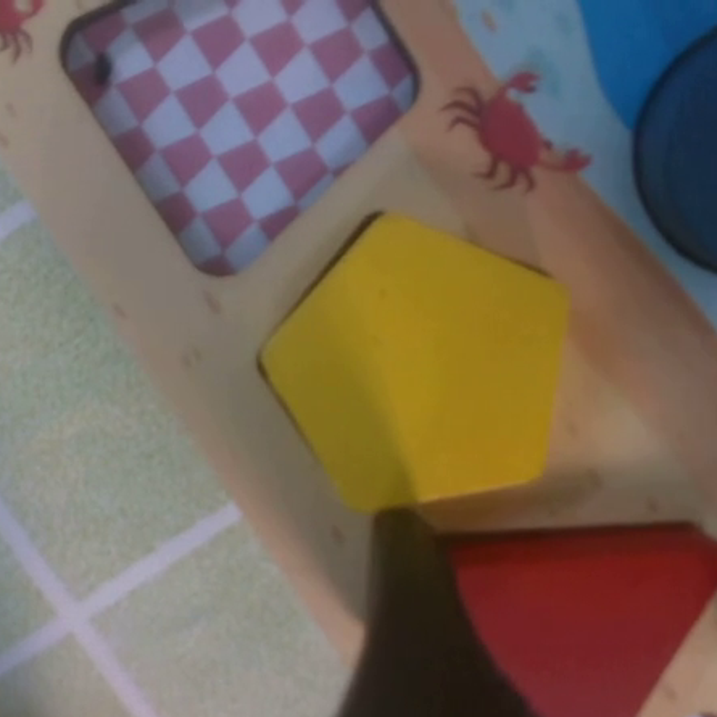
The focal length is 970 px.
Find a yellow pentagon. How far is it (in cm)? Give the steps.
Pixel: (418, 363)
Edge pixels: (282, 321), (548, 432)
Size in pixels = √((548 - 282)² + (432 - 321)²) = 288 px
Real size ≈ 3.6 cm
Distance = focal length × real size / size in pixels = 970 × 3.6 / 288 = 12.1 cm
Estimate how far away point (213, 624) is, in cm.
13.7
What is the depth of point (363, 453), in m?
0.124
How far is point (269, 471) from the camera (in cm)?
13.1
